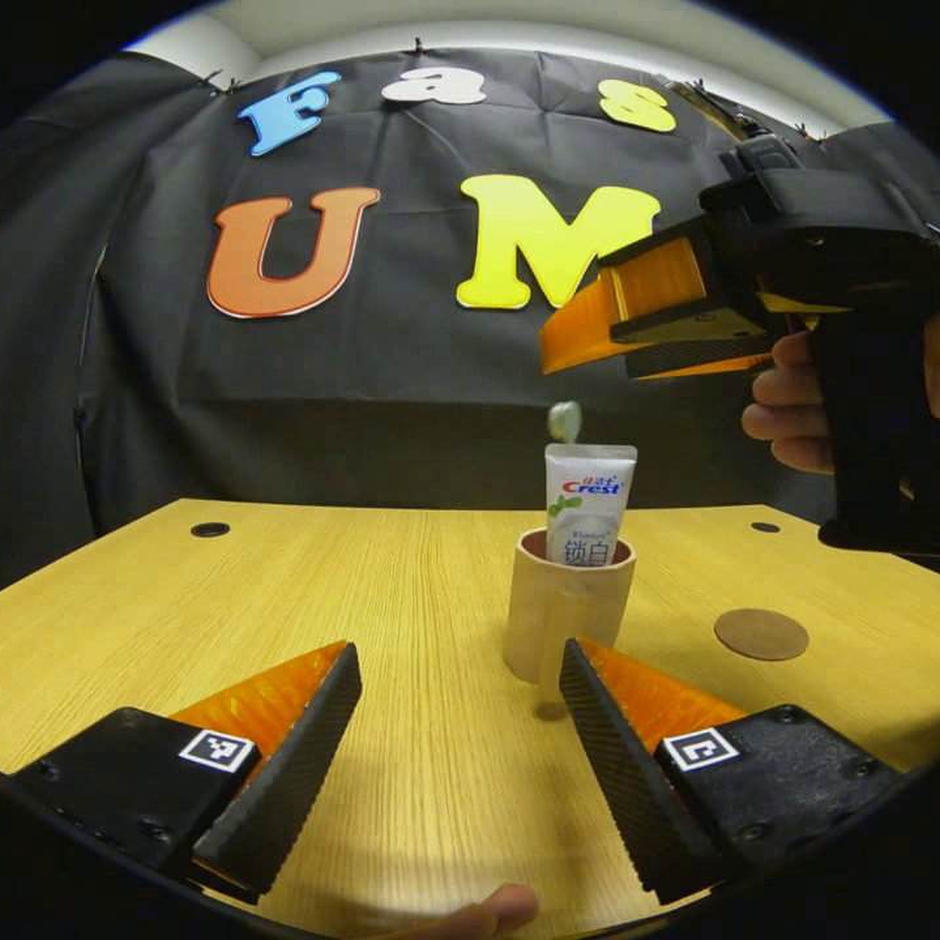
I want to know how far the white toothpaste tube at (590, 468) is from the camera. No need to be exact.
Its depth is about 19 centimetres.
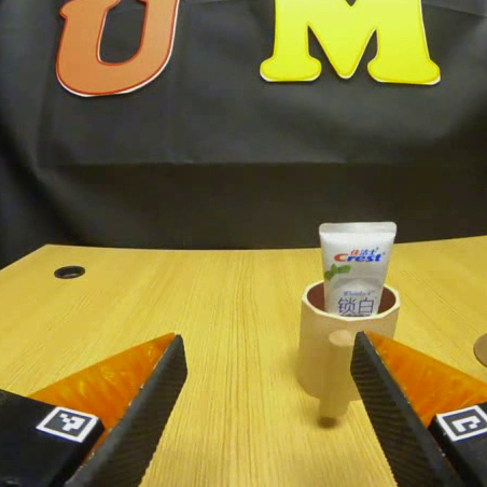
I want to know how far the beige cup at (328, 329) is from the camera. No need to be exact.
Its depth is about 21 centimetres.
